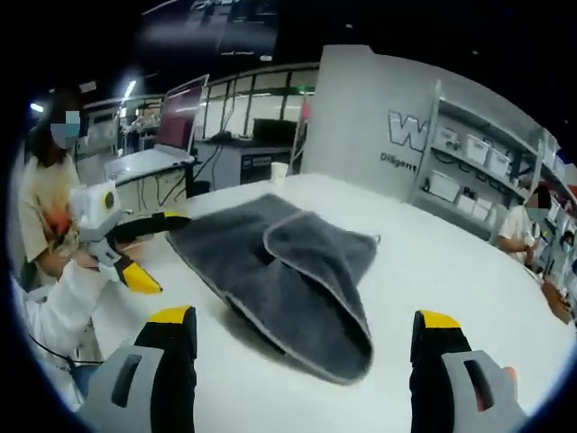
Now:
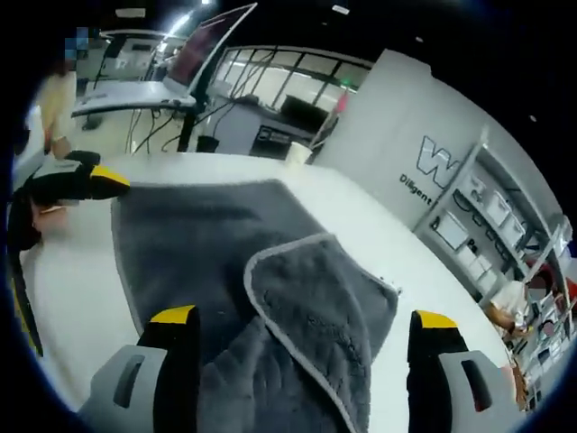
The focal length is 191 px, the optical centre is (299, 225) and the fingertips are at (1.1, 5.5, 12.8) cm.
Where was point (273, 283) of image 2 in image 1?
[281, 243]
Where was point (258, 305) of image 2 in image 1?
[274, 254]
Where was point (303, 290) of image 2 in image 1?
[299, 241]
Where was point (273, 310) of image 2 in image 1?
[284, 254]
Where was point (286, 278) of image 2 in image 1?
[288, 239]
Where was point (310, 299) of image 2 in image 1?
[303, 245]
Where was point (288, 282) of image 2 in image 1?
[289, 241]
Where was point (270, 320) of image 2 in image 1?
[282, 258]
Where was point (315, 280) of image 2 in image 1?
[305, 236]
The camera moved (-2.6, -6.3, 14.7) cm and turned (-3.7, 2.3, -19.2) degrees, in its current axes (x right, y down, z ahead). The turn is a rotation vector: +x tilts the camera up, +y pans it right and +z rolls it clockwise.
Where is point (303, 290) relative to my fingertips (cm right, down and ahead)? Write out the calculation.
In image 1: (299, 241)
Lens distortion: small
With the camera's turn undone = (299, 241) rotated by (3.7, -2.3, 19.2) degrees = (288, 227)
Shift in y = 227 - 290 = -63 px
Pixels from centre = 227 - 225 = 2 px
Depth = (focal length × move down - pixels from centre × move ahead) / shift = (191 × (-6.3) - 2 × 14.7) / (-63) = (-1203.3 - 29.4) / (-63) = -1232.7 / (-63) = 19.6 cm
Right of the camera ≈ 0.4 cm
Down from the camera ≈ 6.9 cm
Offset = (right, down, depth) - fingertips = (0.4, 6.9, 19.6) - (1.1, 5.5, 12.8) = (-0.7, 1.4, 6.8) cm
If I closed now, would that point be between the fingertips? no
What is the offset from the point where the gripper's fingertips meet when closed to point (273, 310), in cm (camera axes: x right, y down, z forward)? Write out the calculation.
In image 1: (284, 254)
Lens distortion: too large to triangulate
Estimated depth ≈ 16.0 cm
Right of the camera ≈ -2.4 cm
Down from the camera ≈ 7.8 cm
Offset = (right, down, depth) - fingertips = (-2.4, 7.8, 16.0) - (1.1, 5.5, 12.8) = (-3.5, 2.3, 3.2) cm
If I closed now, would that point be between the fingertips? no
